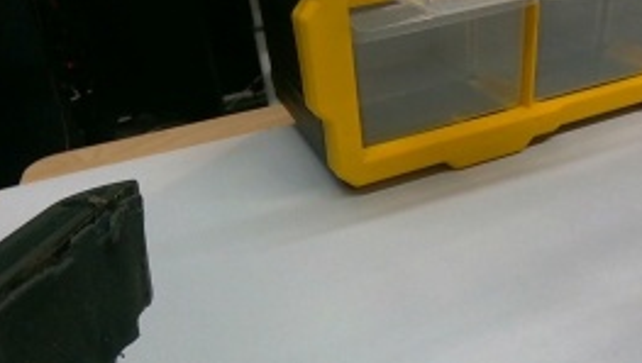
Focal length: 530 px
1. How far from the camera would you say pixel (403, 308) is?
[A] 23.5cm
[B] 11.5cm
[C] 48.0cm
A
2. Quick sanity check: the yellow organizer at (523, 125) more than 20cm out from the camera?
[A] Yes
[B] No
A
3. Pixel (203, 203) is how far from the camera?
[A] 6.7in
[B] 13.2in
B
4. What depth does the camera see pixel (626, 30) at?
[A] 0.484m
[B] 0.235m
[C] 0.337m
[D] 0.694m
C
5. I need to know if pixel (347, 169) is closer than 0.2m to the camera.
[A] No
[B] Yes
A
